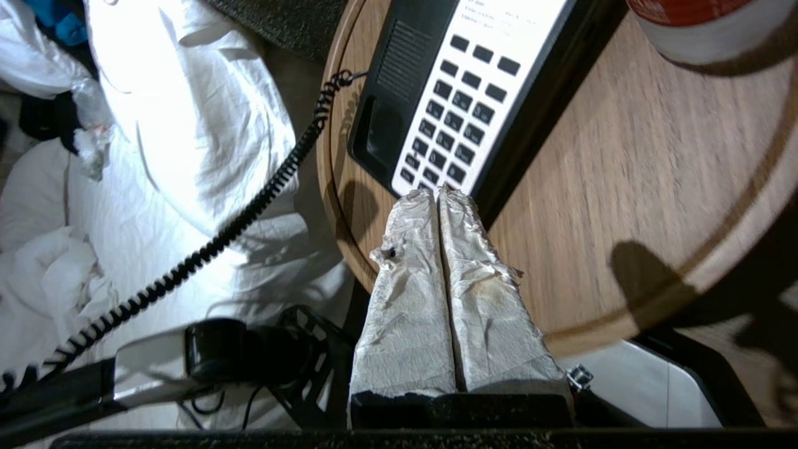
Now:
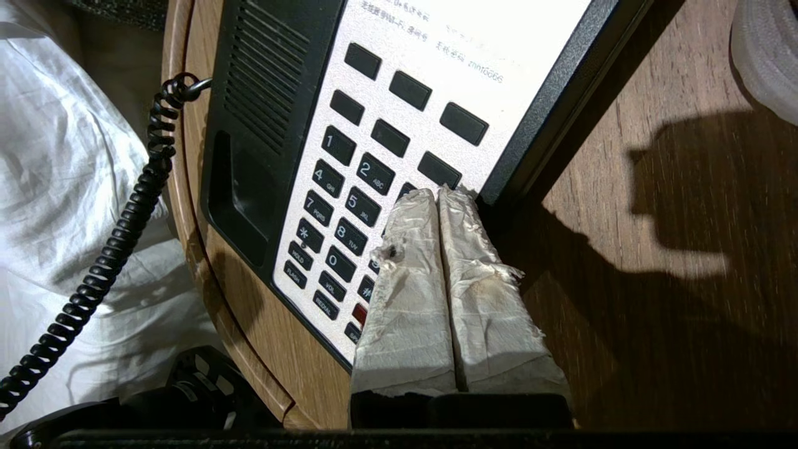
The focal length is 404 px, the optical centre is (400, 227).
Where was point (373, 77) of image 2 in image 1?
[464, 50]
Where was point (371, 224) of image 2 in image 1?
[457, 131]
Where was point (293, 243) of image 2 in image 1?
[408, 155]
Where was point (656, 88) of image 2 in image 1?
[614, 52]
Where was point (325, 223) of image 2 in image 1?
[430, 136]
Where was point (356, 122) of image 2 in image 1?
[453, 75]
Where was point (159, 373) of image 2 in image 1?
[270, 319]
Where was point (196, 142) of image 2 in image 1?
[339, 119]
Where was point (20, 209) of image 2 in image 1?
[211, 173]
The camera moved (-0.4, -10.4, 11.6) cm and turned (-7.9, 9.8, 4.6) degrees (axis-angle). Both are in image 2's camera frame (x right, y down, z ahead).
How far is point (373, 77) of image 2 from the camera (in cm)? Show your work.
Same point in image 1: (464, 50)
Lens distortion: small
Without the rotation = (464, 50) rotated by (7.9, -9.8, -4.6) degrees = (379, -21)
Shift in y = -21 − 77 = -98 px
Pixels from centre = -21 − 227 = -248 px
Depth = (focal length × move down − pixels from centre × move ahead) ÷ shift = (404 × (-10.4) − (-248) × 11.6) ÷ (-98) = (-4201.6 − (-2876.8)) ÷ (-98) = -1324.8 ÷ (-98) = 13.5 cm
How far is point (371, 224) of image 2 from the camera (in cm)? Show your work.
Same point in image 1: (457, 131)
Lens distortion: small
Without the rotation = (457, 131) rotated by (7.9, -9.8, -4.6) degrees = (378, 69)
Shift in y = 69 − 224 = -155 px
Pixels from centre = 69 − 227 = -158 px
Depth = (focal length × move down − pixels from centre × move ahead) ÷ shift = (404 × (-10.4) − (-158) × 11.6) ÷ (-155) = (-4201.6 − (-1832.8)) ÷ (-155) = -2368.8 ÷ (-155) = 15.3 cm
